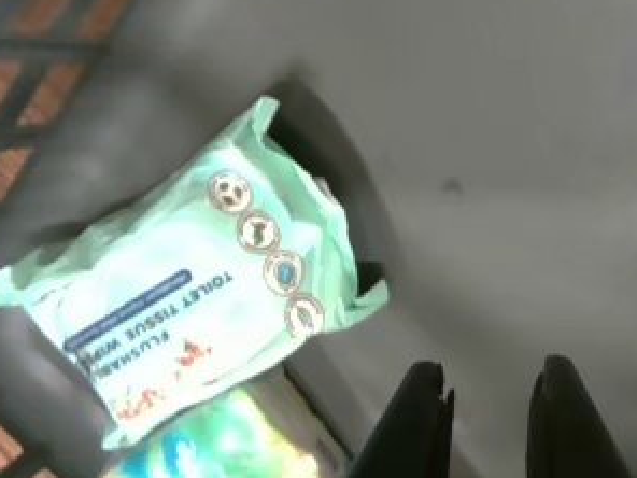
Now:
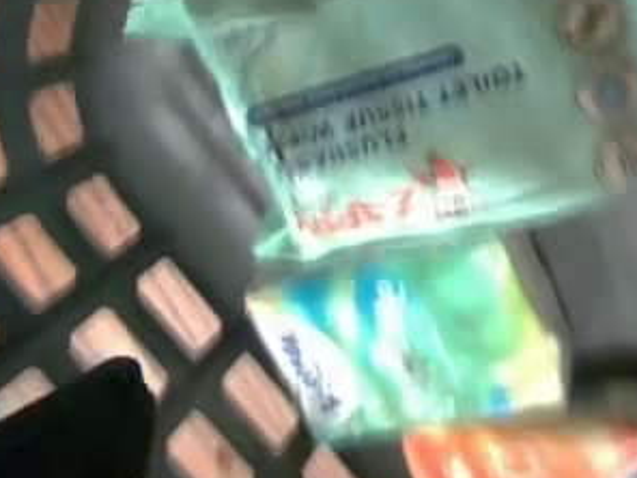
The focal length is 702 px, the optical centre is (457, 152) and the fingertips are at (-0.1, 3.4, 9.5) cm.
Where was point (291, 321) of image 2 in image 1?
out of view
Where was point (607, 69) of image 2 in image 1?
[280, 260]
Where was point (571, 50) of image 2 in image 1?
[254, 254]
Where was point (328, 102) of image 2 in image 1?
[113, 325]
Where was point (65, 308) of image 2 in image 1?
out of view
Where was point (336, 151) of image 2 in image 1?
[125, 358]
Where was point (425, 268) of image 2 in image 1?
[203, 426]
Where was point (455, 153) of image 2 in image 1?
[201, 340]
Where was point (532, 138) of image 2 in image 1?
[246, 317]
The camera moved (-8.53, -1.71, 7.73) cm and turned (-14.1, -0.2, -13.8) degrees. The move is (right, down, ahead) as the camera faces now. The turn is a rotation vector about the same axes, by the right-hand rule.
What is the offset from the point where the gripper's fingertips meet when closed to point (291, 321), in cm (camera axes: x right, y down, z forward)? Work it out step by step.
Same point in image 1: out of view, so can't triangulate
Estimated depth ≈ 17.4 cm
Right of the camera = (x - centre x) × depth / focal length = (291 - 457) × 17.4 / 702 = -4.1 cm
Down from the camera = (y - centre y) × depth / focal length = (321 - 152) × 17.4 / 702 = 4.2 cm
From the fingertips = (right, down, depth) - fingertips = (-4.1, 4.2, 17.4) - (-0.1, 3.4, 9.5) = (-4.0, 0.8, 7.9) cm
Between the fingers? no
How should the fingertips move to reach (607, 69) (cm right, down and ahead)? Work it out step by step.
Same point in image 1: (280, 260)
Lens distortion: small
Without the rotation = (280, 260) rotated by (14.1, 0.2, 13.8) degrees = (283, 43)
Parallax in x = 283 - 607 = -324 px
Pixels from centre = 283 - 457 = -174 px
Depth = (focal length × move right - pixels from centre × move ahead) / parallax = (702 × (-8.53) - (-174) × 7.73) / (-324) = (-5988.06 - (-1345.02)) / (-324) = -4643.04 / (-324) = 14.3 cm
Right of the camera = (x - centre x) × depth / focal length = (607 - 457) × 14.3 / 702 = 3.1 cm
Down from the camera = (y - centre y) × depth / focal length = (69 - 152) × 14.3 / 702 = -1.7 cm
From the fingertips = (right, down, depth) - fingertips = (3.1, -1.7, 14.3) - (-0.1, 3.4, 9.5) = (3.2, -5.1, 4.8) cm
Between the fingers? no
